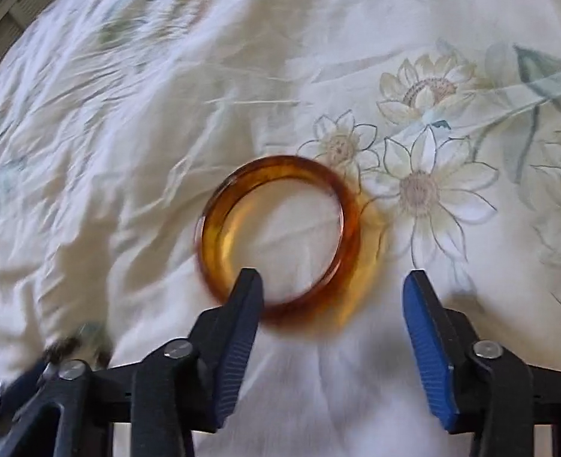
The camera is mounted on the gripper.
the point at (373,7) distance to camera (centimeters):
19.6
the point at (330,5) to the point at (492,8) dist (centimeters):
10.6
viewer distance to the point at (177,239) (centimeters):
18.0
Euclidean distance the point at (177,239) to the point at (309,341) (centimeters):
8.2
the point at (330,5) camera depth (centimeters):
21.0
